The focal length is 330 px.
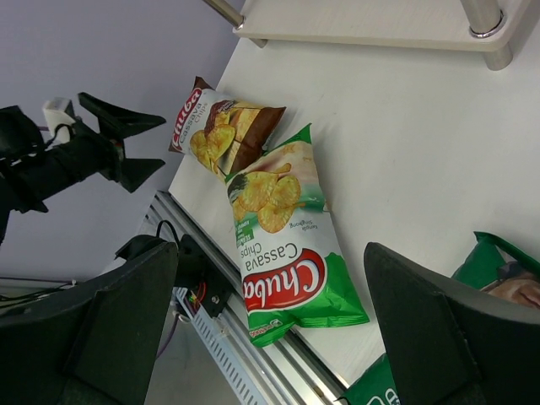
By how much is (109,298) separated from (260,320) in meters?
0.367

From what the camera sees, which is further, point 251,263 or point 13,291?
point 13,291

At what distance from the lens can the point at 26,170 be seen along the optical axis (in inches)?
16.48

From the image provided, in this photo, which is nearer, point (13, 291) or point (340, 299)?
point (340, 299)

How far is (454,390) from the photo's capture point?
0.077m

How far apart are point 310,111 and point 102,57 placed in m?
0.441

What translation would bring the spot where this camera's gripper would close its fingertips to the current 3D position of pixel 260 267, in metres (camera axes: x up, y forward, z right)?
(-0.061, 0.281, -0.015)

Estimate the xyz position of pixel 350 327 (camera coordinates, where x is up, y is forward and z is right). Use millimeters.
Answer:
(-150, 405, 95)

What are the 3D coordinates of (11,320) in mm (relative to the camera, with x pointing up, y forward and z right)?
(-23, 65, -52)

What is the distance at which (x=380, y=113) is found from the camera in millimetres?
452

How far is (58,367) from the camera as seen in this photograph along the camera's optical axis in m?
0.068

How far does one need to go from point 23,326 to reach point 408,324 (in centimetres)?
9.8

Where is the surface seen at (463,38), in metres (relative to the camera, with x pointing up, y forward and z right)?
(0.169, 0.330, 0.192)

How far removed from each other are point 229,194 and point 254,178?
2.17 inches

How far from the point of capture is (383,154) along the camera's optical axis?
43.3cm

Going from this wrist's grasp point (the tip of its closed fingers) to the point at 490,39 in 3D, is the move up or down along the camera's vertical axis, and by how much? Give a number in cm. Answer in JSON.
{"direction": "up", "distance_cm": 17.9}

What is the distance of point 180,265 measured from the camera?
57.5cm

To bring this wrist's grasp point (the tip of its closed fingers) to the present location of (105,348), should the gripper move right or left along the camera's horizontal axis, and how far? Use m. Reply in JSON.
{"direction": "left", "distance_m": 0.042}

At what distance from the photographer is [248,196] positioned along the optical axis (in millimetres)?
466

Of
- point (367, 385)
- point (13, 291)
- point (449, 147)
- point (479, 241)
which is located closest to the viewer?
point (479, 241)

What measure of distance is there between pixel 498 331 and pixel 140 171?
0.560 m

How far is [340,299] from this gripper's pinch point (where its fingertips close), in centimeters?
25.9

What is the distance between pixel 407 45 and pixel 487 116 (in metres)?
0.121

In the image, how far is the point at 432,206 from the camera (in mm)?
374

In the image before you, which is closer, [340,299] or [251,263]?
[340,299]

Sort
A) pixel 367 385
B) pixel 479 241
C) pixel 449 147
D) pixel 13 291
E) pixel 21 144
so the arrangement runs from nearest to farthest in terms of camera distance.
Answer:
pixel 479 241 → pixel 367 385 → pixel 449 147 → pixel 21 144 → pixel 13 291

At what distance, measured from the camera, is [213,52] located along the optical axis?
778 mm
